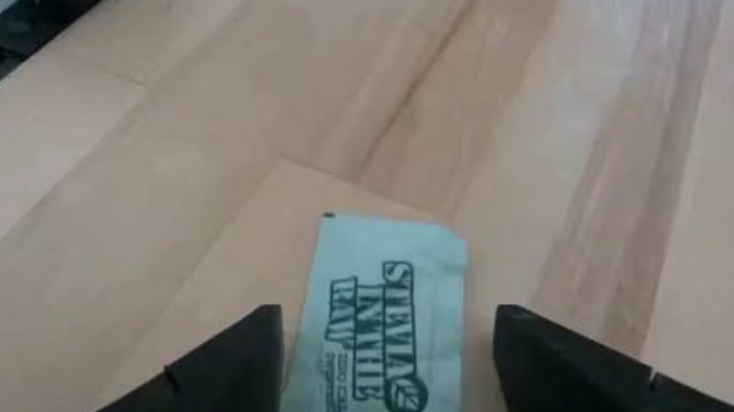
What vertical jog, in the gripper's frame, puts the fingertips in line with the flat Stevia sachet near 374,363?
Down 0.6 cm
